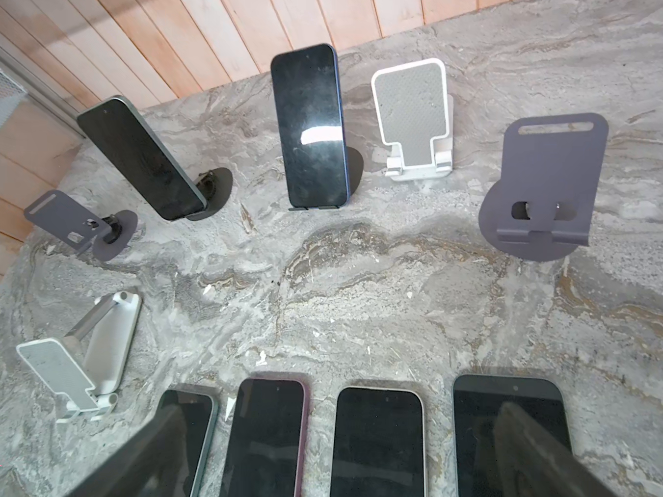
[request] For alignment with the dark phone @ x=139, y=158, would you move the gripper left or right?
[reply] left
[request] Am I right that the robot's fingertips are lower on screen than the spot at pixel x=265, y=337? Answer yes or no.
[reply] yes
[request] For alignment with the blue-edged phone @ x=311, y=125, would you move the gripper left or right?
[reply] left
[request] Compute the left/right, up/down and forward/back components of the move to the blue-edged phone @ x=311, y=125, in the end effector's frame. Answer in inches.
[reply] left 0.9 in / up 1.2 in / forward 11.1 in
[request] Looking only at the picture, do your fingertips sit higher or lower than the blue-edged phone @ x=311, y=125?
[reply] lower
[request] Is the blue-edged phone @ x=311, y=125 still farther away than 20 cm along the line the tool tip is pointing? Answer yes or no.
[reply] yes
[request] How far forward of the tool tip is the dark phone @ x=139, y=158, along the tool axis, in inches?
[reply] 12.3 in
